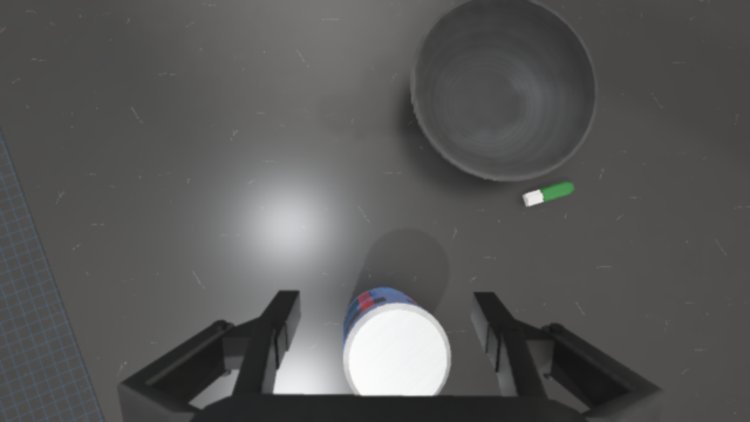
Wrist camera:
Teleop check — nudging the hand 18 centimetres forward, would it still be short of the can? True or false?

false

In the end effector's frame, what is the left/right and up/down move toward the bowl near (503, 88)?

11.9 centimetres to the right, 9.3 centimetres up

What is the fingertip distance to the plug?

28.2 centimetres

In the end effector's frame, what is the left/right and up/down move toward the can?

0.7 centimetres to the right, 7.9 centimetres down

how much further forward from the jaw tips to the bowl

27.5 centimetres

